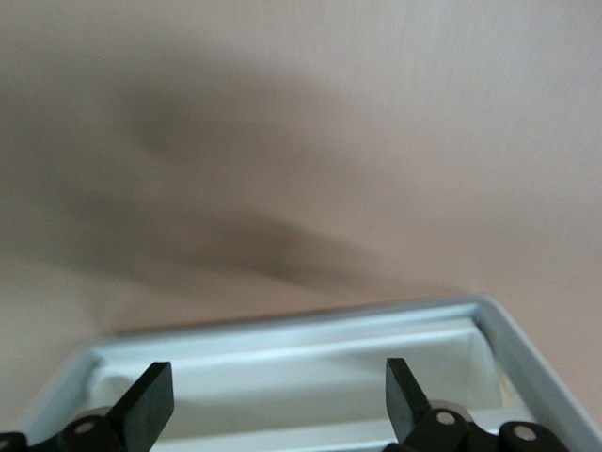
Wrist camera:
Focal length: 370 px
Could you check if the point at <581, 290> is closer to the camera than 600 millimetres? (yes/no)
Answer: Yes
Could you check if the point at <165, 199> is closer to the camera than 91 millimetres? (yes/no)
Answer: No
Could you check if the point at <329, 217> is closer to the camera than 370 millimetres? (yes/no)
Answer: Yes
